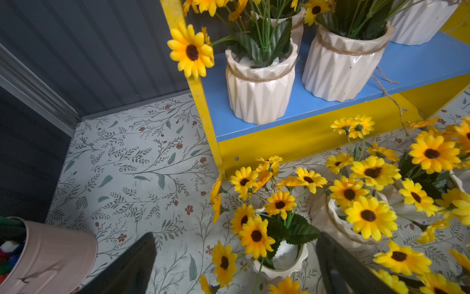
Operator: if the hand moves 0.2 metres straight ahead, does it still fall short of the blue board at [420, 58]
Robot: Yes.
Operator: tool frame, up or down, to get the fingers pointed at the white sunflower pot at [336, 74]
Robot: Up.
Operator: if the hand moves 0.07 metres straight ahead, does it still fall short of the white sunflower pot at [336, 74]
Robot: Yes.
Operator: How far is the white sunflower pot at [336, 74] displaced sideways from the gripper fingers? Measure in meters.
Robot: 0.135 metres right.
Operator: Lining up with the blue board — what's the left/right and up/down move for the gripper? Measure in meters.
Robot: 0.329 metres right and 0.087 metres up.
